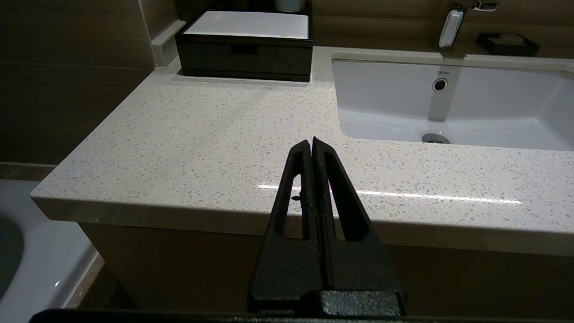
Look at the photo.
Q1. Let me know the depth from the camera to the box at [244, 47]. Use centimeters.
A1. about 44.5 centimeters

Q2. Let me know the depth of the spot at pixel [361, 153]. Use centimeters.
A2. about 34.3 centimeters

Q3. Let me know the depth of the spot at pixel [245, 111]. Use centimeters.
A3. about 40.7 centimeters

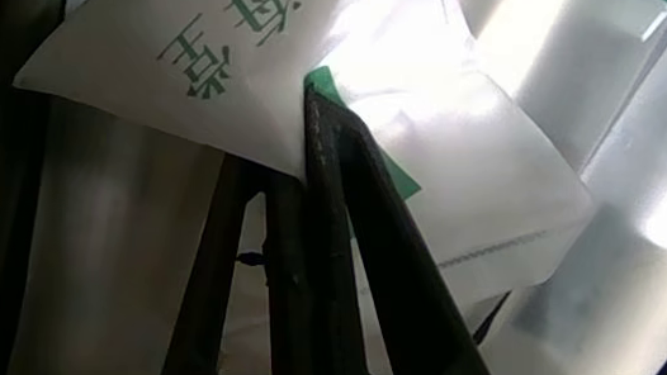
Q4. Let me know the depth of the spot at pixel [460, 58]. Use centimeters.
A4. about 14.0 centimeters

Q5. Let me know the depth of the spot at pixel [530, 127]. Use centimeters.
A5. about 14.2 centimeters

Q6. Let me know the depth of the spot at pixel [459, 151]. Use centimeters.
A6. about 14.0 centimeters

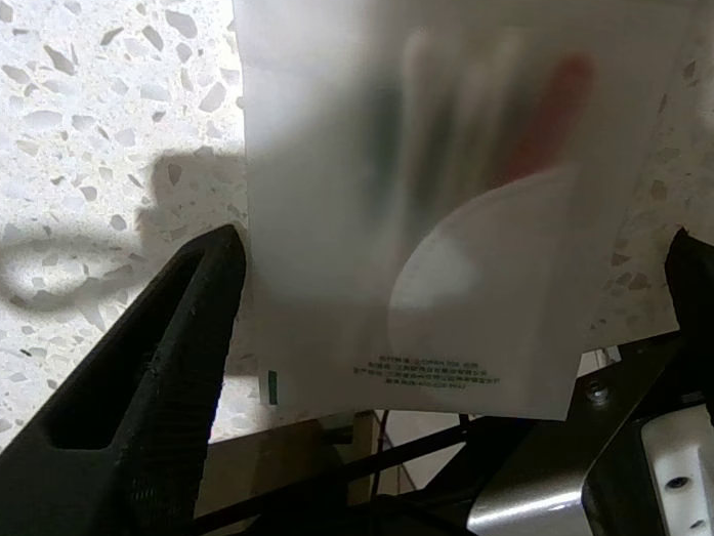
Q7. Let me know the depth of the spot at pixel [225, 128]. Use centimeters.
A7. about 12.1 centimeters

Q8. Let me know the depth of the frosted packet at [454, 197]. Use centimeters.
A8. about 11.7 centimeters

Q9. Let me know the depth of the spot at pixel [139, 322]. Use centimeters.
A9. about 10.5 centimeters

